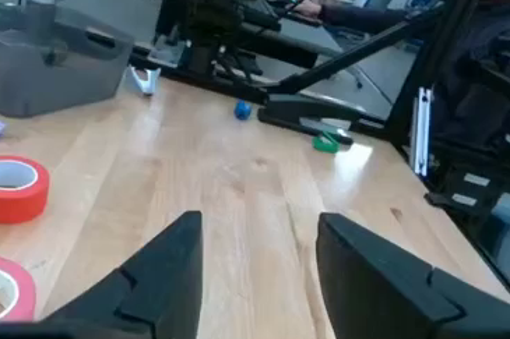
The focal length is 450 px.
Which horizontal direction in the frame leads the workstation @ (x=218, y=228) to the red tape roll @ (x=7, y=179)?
Left
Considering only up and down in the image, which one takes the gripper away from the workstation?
Up
